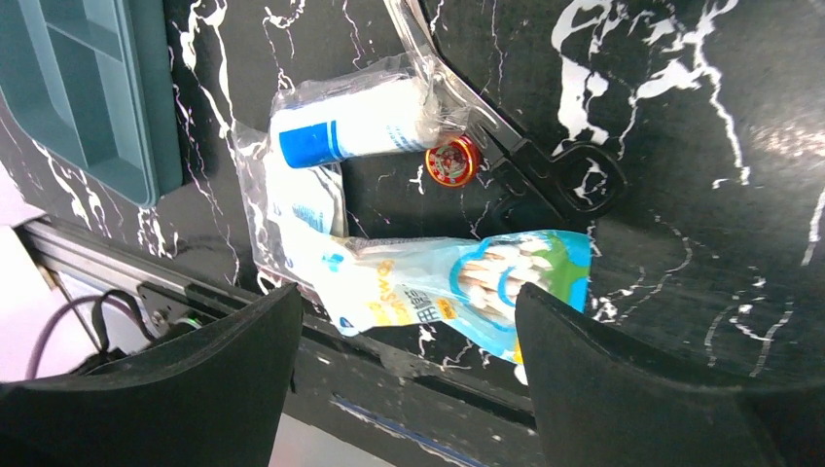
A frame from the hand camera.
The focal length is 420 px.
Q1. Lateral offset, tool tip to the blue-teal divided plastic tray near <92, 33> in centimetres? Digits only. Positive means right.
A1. -19.5

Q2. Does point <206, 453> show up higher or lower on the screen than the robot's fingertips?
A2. lower

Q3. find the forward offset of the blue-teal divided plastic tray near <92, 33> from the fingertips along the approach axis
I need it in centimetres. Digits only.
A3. 18.6

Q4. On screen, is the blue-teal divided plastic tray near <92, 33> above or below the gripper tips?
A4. above

